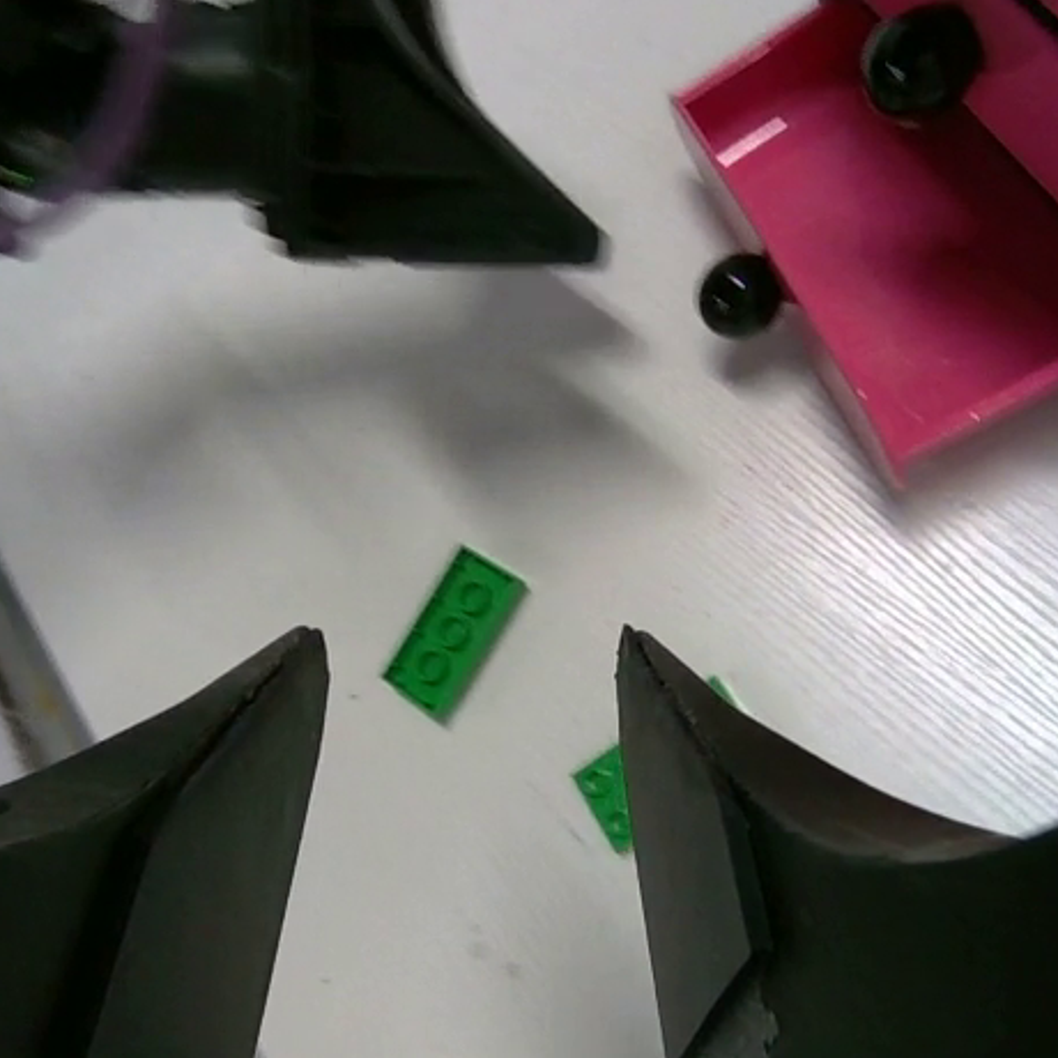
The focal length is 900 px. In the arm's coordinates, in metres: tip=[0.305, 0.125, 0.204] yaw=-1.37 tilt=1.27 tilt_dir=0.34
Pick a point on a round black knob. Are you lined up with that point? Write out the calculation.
Round black knob: at (741, 297)
Spot straight below the gripper: (713, 775)
Error right in the image ≈ 0.032 m
Error up in the image ≈ 0.156 m
Image right, in the arm's axes = (cos(yaw), sin(yaw)) = (cos(-1.37), sin(-1.37)) = (0.199, -0.980)
Image up, in the arm's axes = (-sin(yaw), cos(yaw)) = (0.980, 0.199)
Move = error right × image right + error up × image up = 0.032 × (0.199, -0.980) + 0.156 × (0.980, 0.199) = (0.159, 0.000) m
Target = tip + move = (0.305, 0.125) + (0.159, 0.000) = (0.464, 0.125) m
Distance to move = √(0.159² + 0.000²) = 0.159 m
Lined up (within 0.02 m)? 0.159 ≥ 0.02, so no
